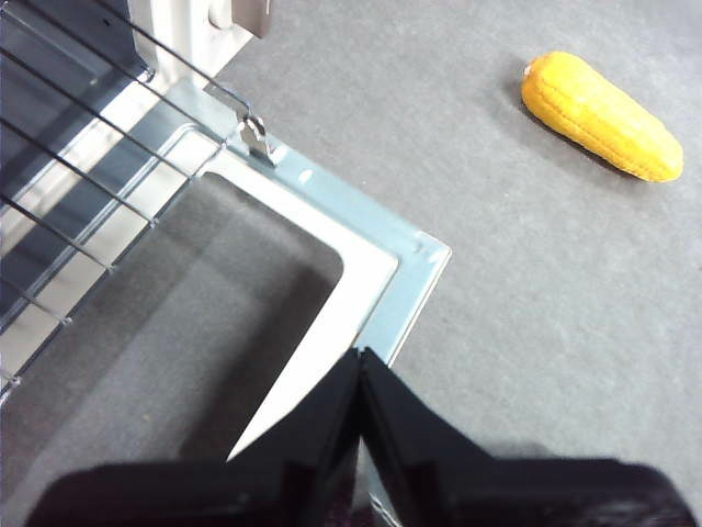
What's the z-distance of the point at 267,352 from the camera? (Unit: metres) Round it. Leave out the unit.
0.27

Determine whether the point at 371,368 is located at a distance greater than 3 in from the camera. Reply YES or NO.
YES.

